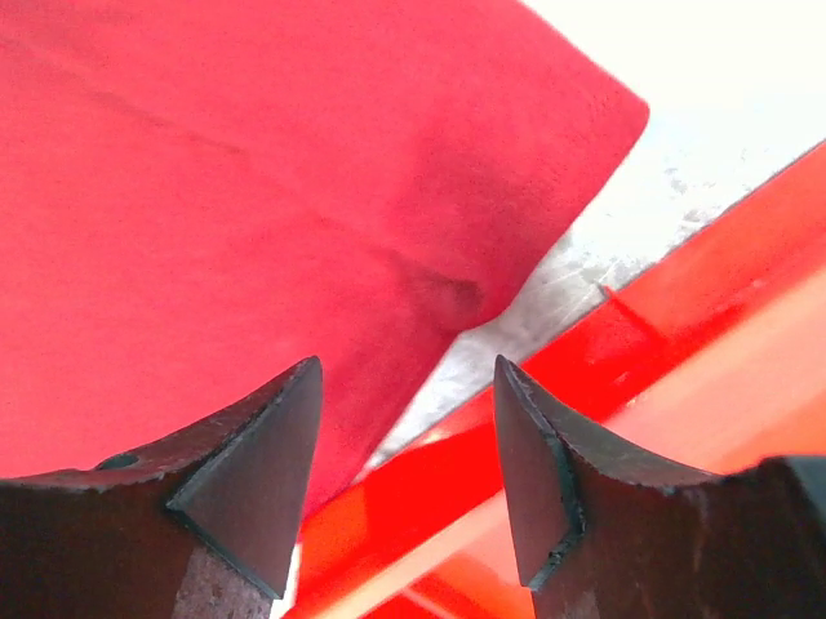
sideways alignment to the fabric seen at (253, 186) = 60 mm to the left
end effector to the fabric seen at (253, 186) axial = 76 mm
